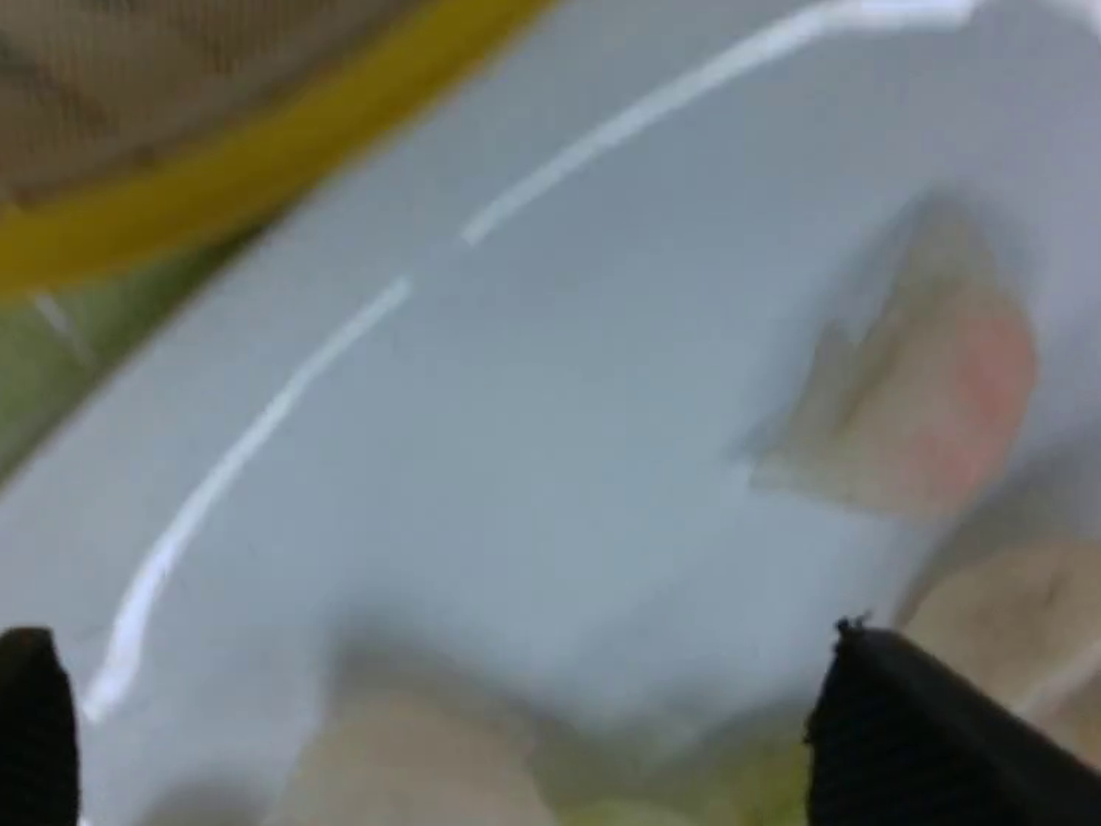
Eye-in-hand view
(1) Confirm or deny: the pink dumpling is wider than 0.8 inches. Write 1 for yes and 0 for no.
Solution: 1
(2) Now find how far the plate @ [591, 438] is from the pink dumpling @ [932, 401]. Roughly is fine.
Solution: about 2 inches
